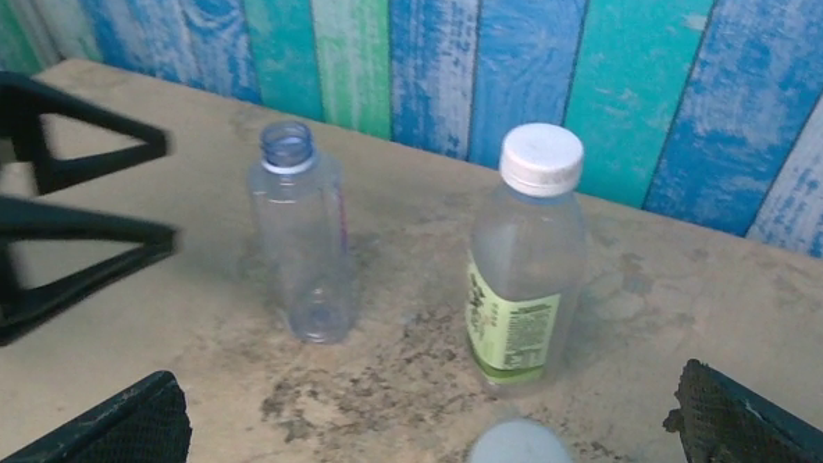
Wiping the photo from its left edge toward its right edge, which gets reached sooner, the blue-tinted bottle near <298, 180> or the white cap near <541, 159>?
The blue-tinted bottle
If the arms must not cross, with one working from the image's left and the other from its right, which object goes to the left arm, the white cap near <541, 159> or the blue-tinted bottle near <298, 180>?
The blue-tinted bottle
